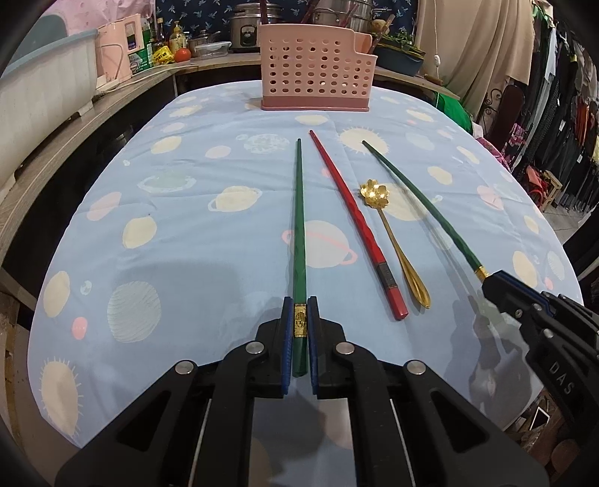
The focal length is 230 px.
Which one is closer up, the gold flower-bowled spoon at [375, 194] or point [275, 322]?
Point [275, 322]
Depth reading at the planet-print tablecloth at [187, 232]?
About 6.3in
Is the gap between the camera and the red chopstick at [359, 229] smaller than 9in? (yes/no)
Yes
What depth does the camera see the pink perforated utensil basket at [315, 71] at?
About 10.9in
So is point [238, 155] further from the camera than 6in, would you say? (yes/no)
Yes
